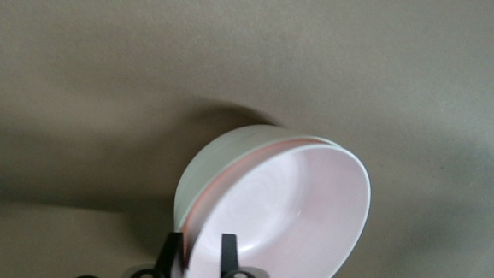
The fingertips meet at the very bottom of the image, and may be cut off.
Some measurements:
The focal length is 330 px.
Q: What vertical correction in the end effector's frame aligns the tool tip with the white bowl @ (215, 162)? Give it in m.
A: The gripper's vertical error to the white bowl @ (215, 162), expressed in its own frame, is 0.051 m up.
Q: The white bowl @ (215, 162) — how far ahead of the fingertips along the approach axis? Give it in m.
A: Along where the gripper points, the separation between its tips and the white bowl @ (215, 162) is 0.008 m.
